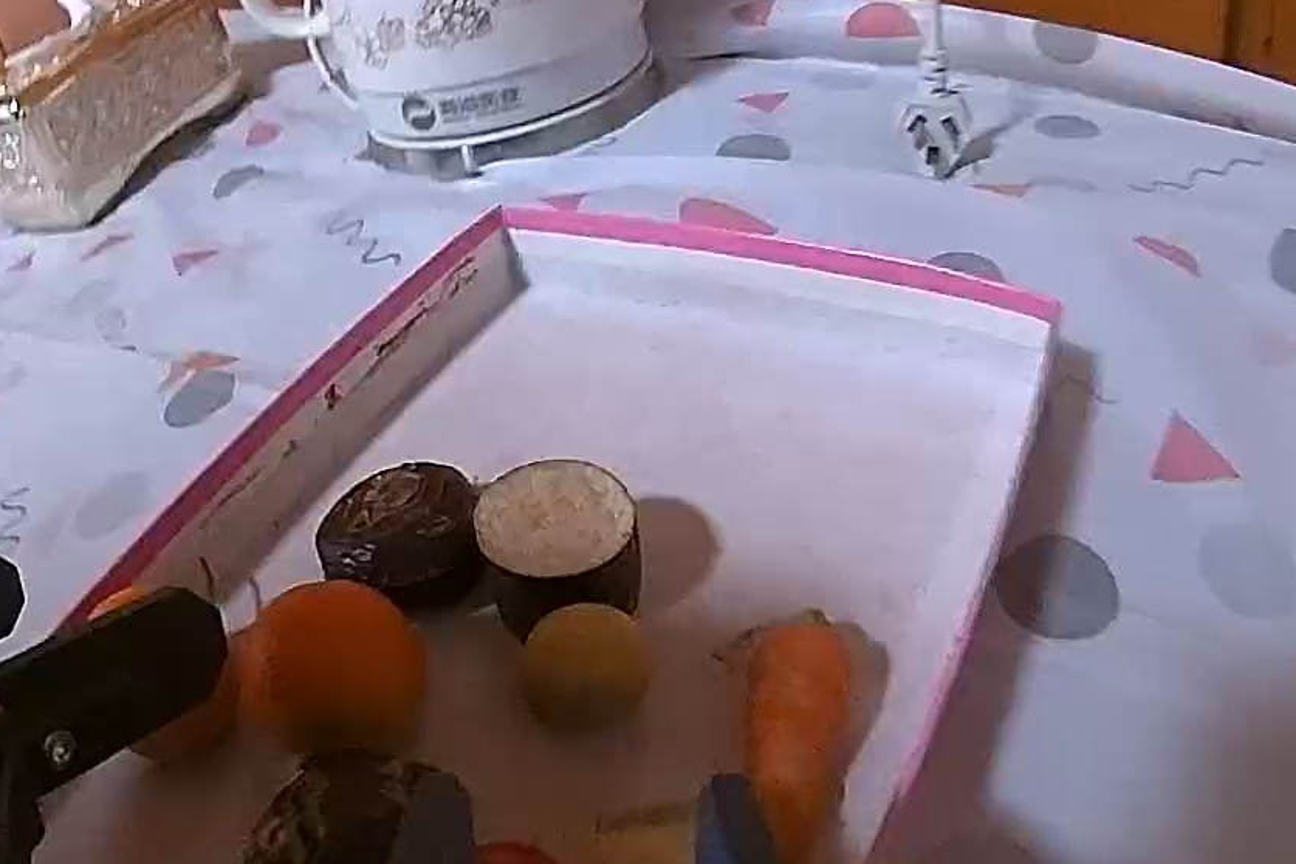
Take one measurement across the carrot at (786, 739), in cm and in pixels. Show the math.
Real span ≈ 2.0 cm
Edge pixels: (745, 739), (849, 739)
Span in pixels = 849 - 745 = 104 px
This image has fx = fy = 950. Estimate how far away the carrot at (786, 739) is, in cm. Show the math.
Depth = focal length * real span / span in pixels = 950 * 2.0 / 104 = 18.3 cm
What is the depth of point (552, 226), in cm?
30.6
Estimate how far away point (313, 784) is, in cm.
16.6
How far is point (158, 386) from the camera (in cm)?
34.0
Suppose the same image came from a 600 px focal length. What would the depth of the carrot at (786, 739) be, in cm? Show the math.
Depth = focal length * real span / span in pixels = 600 * 2.0 / 104 = 11.5 cm
